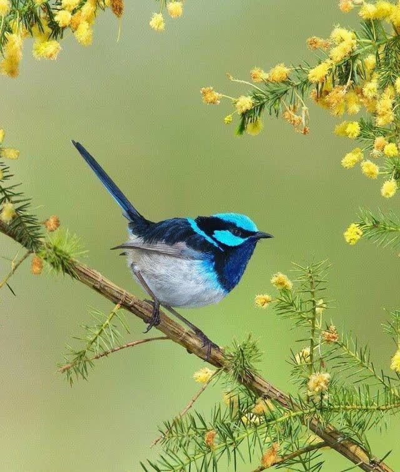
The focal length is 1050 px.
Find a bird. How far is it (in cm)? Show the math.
Position in the image: (182, 255)
Edge pixels: (72, 142), (233, 286)
Size in the image = sqrt((233 - 72)^2 + (286 - 142)^2) = 216 px
Real size ≈ 12.2 cm
Depth = focal length * real size / size in the image = 1050 * 12.2 / 216 = 59.3 cm
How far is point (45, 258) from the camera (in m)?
0.378
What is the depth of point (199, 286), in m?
0.582
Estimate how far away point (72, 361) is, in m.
0.406
